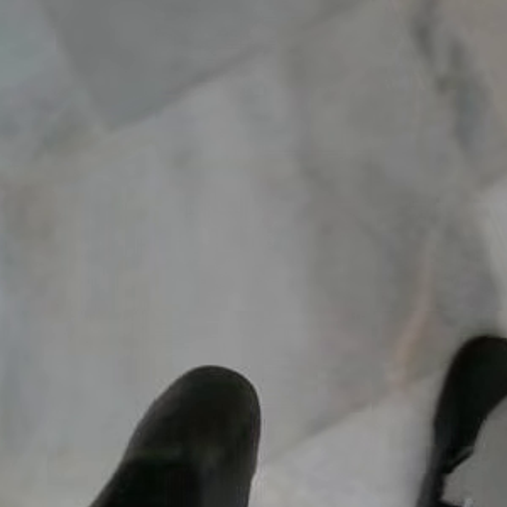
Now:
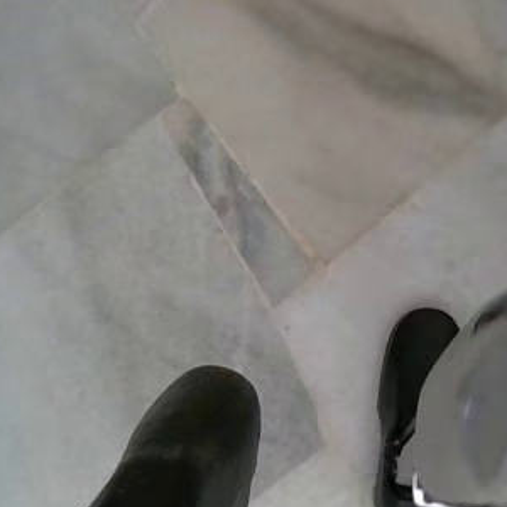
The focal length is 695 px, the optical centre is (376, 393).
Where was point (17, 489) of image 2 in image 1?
[195, 331]
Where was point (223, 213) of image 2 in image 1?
[442, 93]
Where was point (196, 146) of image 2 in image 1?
[427, 21]
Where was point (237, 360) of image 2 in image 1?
[432, 239]
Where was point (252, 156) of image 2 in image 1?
[480, 41]
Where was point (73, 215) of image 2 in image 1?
[295, 70]
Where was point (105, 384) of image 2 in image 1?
[298, 241]
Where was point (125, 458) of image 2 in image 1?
on the gripper
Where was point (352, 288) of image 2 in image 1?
out of view
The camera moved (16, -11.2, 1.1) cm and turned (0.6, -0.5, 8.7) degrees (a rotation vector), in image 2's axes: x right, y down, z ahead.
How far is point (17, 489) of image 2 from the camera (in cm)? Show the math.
In image 1: (195, 331)
Lens distortion: small
With the camera's turn undone = (195, 331) rotated by (-0.6, 0.5, -8.7) degrees = (195, 366)
Parallax in x = 195 - 17 = 178 px
Pixels from centre = 195 - 376 = -181 px
Depth = (focal length * move right - pixels from centre * move ahead) / parallax = (695 * 16 - (-181) * 1.1) / 178 = (11120 - (-199.1)) / 178 = 11319.1 / 178 = 63.6 cm
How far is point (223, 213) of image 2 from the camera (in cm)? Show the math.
In image 1: (442, 93)
Lens distortion: small
With the camera's turn undone = (442, 93) rotated by (-0.6, 0.5, -8.7) degrees = (402, 94)
Parallax in x = 402 - 223 = 179 px
Pixels from centre = 402 - 376 = 26 px
Depth = (focal length * move right - pixels from centre * move ahead) / parallax = (695 * 16 - 26 * 1.1) / 179 = (11120 - 28.6) / 179 = 11091.4 / 179 = 62.0 cm
